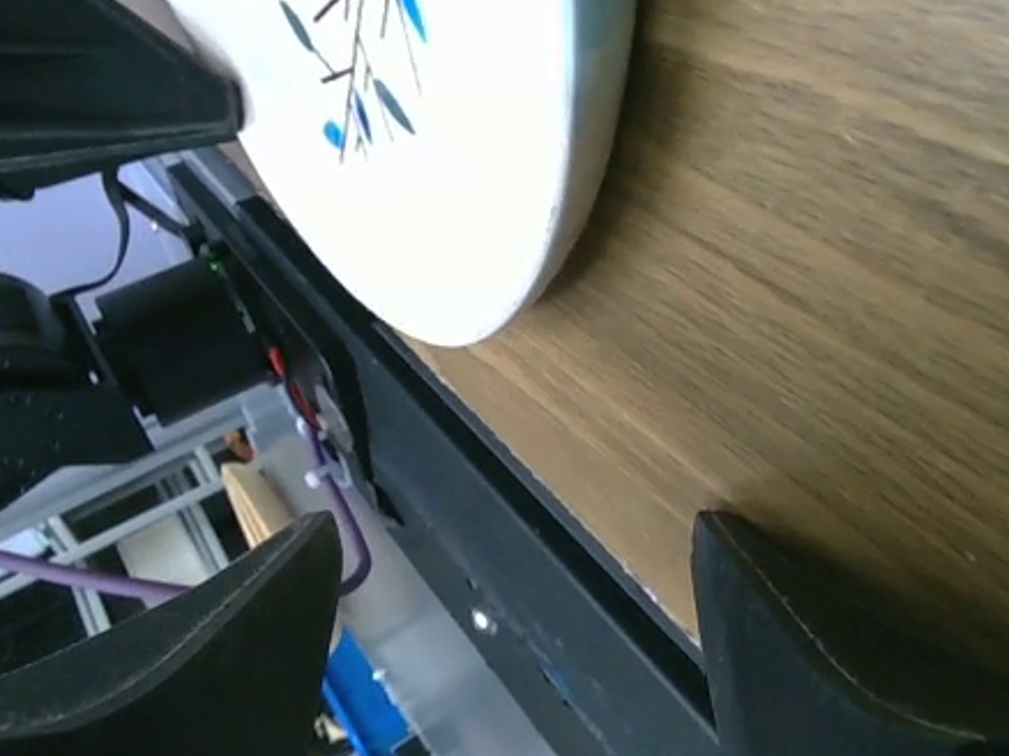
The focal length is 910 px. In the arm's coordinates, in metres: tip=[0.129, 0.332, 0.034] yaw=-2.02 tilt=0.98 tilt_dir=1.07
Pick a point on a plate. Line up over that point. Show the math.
Plate: at (420, 19)
Spot straight below the gripper: (649, 464)
Error right in the picture ≈ -0.046 m
Error up in the picture ≈ 0.064 m
Picture right, in the arm's axes = (cos(yaw), sin(yaw)) = (cos(-2.02), sin(-2.02)) = (-0.434, -0.901)
Picture up, in the arm's axes = (-sin(yaw), cos(yaw)) = (0.901, -0.434)
Move = error right × picture right + error up × picture up = -0.046 × (-0.434, -0.901) + 0.064 × (0.901, -0.434) = (0.078, 0.014) m
Target = tip + move = (0.129, 0.332) + (0.078, 0.014) = (0.207, 0.346) m
Distance to move = √(0.078² + 0.014²) = 0.079 m
Lined up before the move (within 0.02 m)? 0.079 ≥ 0.02, so no
